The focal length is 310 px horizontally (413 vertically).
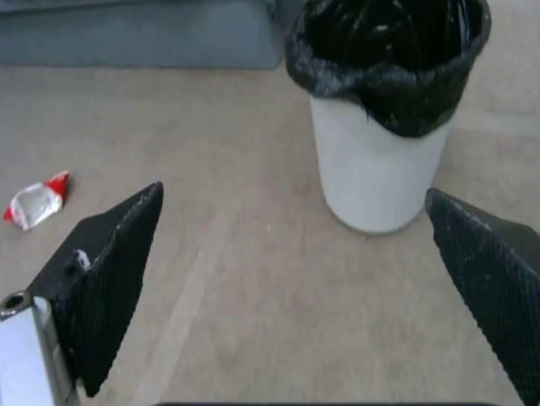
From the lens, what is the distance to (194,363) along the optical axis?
495mm

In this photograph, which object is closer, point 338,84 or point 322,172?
point 338,84

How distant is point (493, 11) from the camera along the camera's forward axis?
84.6cm

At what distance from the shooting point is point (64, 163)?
2.738 feet

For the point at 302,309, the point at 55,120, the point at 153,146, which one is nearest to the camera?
the point at 302,309

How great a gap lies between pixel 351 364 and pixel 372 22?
425 mm

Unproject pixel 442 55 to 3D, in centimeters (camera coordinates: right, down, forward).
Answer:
(27.1, -17.4, 49.9)

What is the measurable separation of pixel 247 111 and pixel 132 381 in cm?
53.2

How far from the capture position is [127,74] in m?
1.029

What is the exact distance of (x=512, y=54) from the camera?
74.4 cm

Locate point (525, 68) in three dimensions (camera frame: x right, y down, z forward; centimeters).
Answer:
(57.0, -22.6, 71.3)

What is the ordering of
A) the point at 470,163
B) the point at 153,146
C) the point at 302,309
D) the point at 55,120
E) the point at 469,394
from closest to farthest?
the point at 469,394 → the point at 302,309 → the point at 470,163 → the point at 153,146 → the point at 55,120

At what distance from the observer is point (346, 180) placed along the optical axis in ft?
1.640

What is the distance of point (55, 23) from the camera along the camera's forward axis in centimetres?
102.0

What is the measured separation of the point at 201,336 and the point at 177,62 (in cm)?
69.8

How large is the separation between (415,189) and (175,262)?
17.12 inches

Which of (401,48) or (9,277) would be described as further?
(9,277)

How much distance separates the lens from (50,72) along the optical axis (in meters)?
1.149

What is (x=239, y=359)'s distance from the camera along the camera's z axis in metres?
0.487

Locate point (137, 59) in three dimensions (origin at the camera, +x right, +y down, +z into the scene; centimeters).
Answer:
(-44.0, -35.6, 101.4)

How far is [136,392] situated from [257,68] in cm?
68.5

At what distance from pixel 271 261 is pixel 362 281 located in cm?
15.8

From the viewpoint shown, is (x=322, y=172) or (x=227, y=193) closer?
(x=322, y=172)
